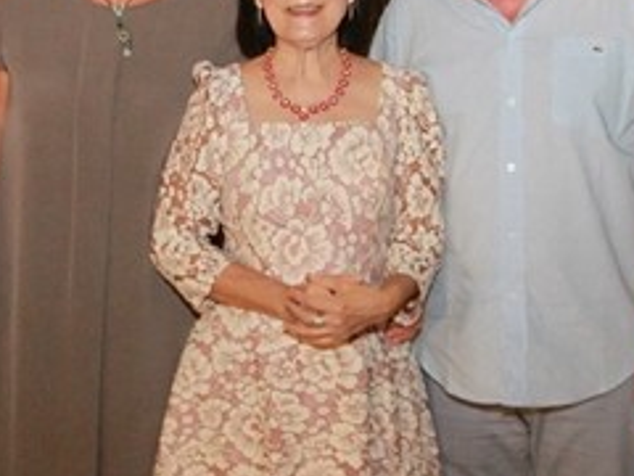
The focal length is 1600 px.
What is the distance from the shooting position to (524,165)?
374 centimetres

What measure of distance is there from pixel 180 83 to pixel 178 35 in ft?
0.39

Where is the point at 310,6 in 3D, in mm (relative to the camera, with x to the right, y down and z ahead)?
(-15, -516, 3565)

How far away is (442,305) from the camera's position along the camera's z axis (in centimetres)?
387

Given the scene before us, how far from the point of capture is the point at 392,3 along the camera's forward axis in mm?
3958

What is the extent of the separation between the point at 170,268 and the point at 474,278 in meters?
0.73

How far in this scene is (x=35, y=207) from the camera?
12.6 ft

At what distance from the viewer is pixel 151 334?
12.7 ft

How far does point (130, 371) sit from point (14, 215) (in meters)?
0.47

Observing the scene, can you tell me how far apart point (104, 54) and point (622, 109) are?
48.4 inches

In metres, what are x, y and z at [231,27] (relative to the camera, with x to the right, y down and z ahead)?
(-0.21, -0.51, 3.89)

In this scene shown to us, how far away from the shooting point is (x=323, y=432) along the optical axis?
11.7 ft

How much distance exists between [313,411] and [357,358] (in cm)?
16

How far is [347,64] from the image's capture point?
3667 millimetres

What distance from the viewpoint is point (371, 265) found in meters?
3.63

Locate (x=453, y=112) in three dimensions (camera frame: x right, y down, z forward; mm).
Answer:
(318, -295, 3786)

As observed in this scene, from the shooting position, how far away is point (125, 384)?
3878 millimetres

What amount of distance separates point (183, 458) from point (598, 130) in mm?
1222
